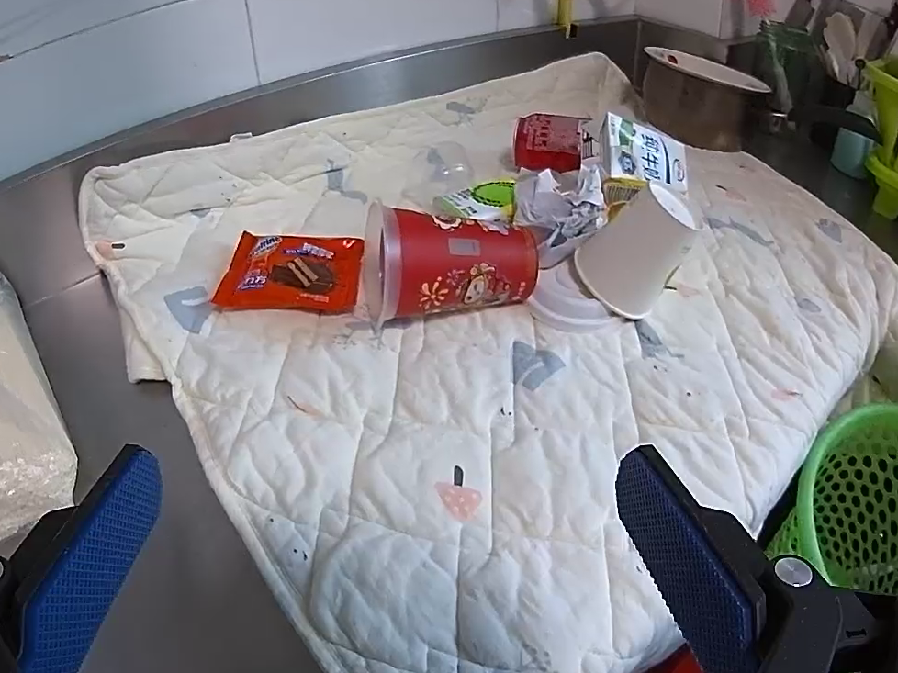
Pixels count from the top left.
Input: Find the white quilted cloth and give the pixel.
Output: (x=431, y=432)
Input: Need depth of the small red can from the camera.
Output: Approximately 0.535 metres.
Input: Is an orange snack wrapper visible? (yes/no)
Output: yes
